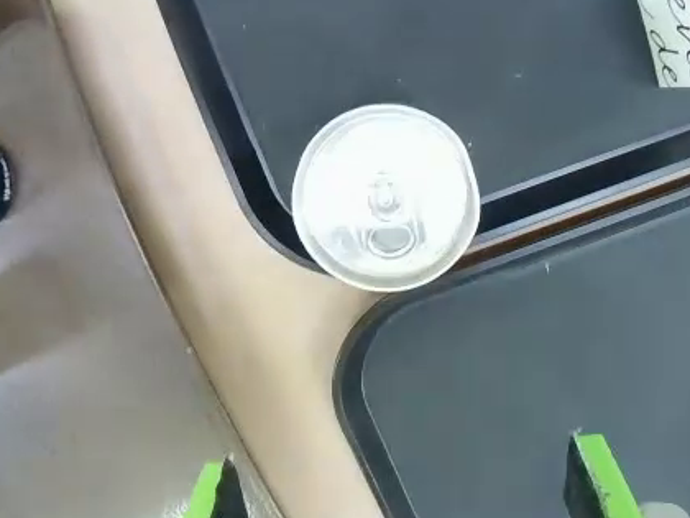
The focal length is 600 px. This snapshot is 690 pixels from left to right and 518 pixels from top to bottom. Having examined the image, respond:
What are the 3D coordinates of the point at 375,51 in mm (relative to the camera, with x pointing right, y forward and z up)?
(13, 258, 94)

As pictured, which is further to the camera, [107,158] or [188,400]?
[188,400]

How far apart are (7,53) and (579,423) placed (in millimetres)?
369

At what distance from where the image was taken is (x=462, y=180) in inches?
6.22

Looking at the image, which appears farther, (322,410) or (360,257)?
(322,410)

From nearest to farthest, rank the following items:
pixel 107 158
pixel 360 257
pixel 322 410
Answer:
pixel 360 257 < pixel 107 158 < pixel 322 410

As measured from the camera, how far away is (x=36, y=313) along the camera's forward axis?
1.007 ft

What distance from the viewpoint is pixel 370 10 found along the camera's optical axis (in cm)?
25.3

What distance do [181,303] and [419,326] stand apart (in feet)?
0.402

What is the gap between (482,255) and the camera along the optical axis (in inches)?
11.08

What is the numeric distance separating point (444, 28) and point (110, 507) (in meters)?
0.337

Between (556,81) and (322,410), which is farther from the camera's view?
(322,410)

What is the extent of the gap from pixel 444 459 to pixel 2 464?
28.9 centimetres

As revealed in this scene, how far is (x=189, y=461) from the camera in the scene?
0.324 metres

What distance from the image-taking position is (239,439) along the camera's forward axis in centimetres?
31.7

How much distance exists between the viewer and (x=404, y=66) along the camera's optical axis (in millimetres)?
259

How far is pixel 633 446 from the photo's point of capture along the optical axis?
304 mm

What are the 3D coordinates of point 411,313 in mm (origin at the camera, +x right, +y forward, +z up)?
(33, 291, -27)

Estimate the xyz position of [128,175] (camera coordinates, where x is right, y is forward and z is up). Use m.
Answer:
(-0.108, 0.285, 0.042)

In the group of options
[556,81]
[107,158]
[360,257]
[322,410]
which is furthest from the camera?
[322,410]

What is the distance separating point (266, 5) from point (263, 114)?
51 mm

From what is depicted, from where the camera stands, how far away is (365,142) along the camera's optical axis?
0.514 feet

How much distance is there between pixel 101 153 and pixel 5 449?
0.212 m
